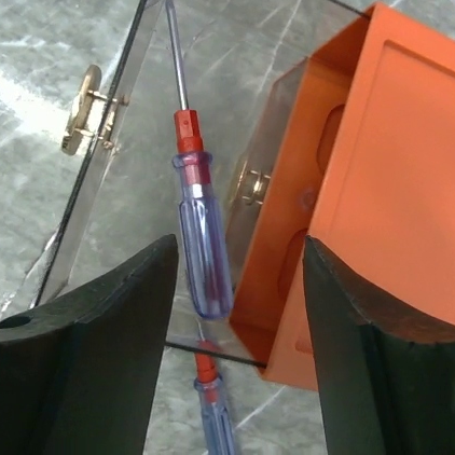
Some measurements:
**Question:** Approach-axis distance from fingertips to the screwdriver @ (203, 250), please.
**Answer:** Approximately 2.6 centimeters.

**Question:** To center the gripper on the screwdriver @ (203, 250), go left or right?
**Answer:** I'm going with left.

